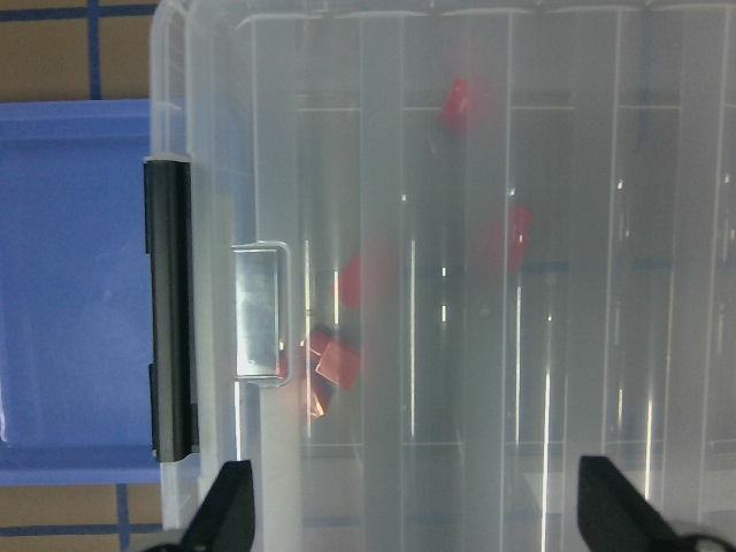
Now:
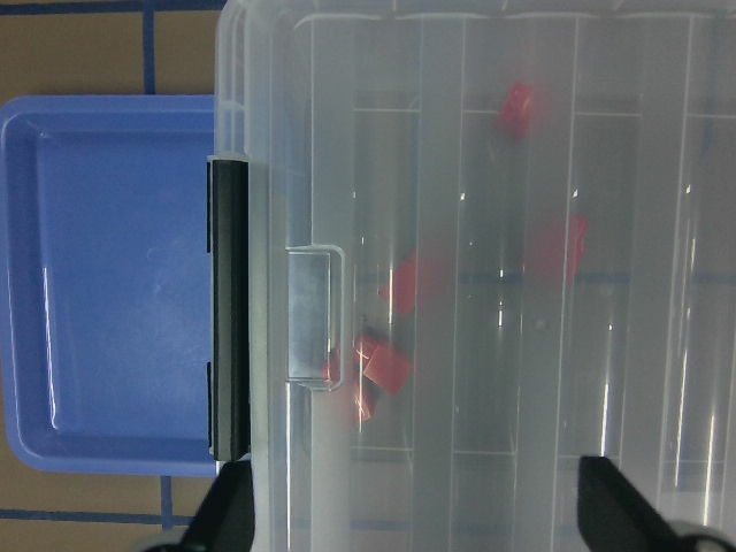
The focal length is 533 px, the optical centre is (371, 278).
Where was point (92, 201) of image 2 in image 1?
[39, 209]
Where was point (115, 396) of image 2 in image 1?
[68, 405]
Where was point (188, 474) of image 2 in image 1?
[143, 481]
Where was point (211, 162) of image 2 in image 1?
[146, 163]
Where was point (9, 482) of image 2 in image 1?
out of view
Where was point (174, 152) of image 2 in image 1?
[121, 157]
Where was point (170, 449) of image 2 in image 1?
[125, 456]
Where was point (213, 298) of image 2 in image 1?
[152, 298]
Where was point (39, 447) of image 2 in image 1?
out of view
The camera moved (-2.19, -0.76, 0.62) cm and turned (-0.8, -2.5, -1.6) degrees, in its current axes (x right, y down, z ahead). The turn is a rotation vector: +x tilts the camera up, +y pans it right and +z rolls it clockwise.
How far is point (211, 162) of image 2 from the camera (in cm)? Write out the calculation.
In image 1: (146, 163)
Lens distortion: small
Corrected for the turn = (146, 163) rotated by (0.8, 2.5, 1.6) degrees = (176, 151)
Shift in x = 176 - 211 = -35 px
Pixels from centre = 176 - 371 = -195 px
Depth = (focal length * move right - pixels from centre * move ahead) / shift = (533 * (-2.19) - (-195) * 0.62) / (-35) = (-1167.27 - (-120.9)) / (-35) = -1046.37 / (-35) = 29.9 cm
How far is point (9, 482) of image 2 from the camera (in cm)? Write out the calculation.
In image 1: out of view, so can't triangulate
Estimated depth ≈ 51.4 cm
